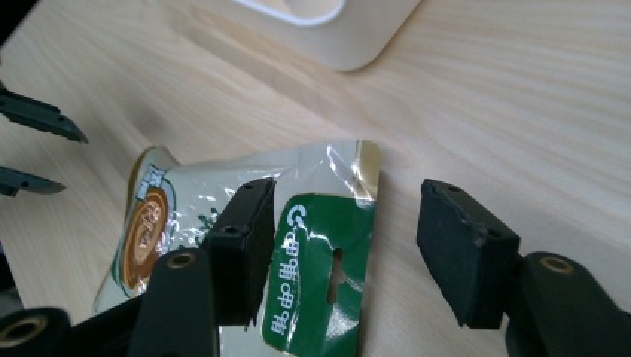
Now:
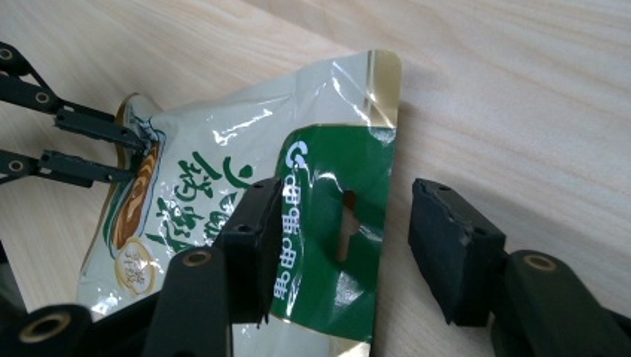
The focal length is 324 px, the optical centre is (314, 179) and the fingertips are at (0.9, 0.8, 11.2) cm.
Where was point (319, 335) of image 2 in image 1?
out of view
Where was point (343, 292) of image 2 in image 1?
[332, 328]
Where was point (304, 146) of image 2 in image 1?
[303, 209]
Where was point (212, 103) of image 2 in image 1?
[225, 164]
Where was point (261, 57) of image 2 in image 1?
[265, 126]
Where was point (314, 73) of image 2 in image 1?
[313, 151]
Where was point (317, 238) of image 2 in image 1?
[312, 284]
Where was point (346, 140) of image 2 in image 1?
[337, 208]
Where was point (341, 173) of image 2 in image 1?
[332, 234]
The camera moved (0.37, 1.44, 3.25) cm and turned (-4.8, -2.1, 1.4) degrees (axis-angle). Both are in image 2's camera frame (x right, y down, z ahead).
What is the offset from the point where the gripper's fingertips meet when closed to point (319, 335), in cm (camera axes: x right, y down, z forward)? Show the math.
In image 1: out of view, so can't triangulate
Estimated depth ≈ 11.5 cm
Right of the camera = (x - centre x) · depth / focal length = (319 - 314) · 11.5 / 324 = 0.2 cm
Down from the camera = (y - centre y) · depth / focal length = (335 - 179) · 11.5 / 324 = 5.5 cm
From the fingertips = (right, down, depth) - fingertips = (0.2, 5.5, 11.5) - (0.9, 0.8, 11.2) = (-0.7, 4.7, 0.3) cm
Would the fingertips close on that exact spot? no
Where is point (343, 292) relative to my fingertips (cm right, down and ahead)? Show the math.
In image 1: (332, 328)
Lens distortion: small
Without the rotation = (332, 328) rotated by (4.8, 2.1, -1.4) degrees = (346, 296)
Shift in y = 296 - 292 = 4 px, too small to triangulate
Estimated depth ≈ 11.4 cm
Right of the camera = (x - centre x) · depth / focal length = (343 - 314) · 11.4 / 324 = 1.0 cm
Down from the camera = (y - centre y) · depth / focal length = (292 - 179) · 11.4 / 324 = 4.0 cm
From the fingertips = (right, down, depth) - fingertips = (1.0, 4.0, 11.4) - (0.9, 0.8, 11.2) = (0.1, 3.2, 0.2) cm
Would the fingertips close on that exact spot? no
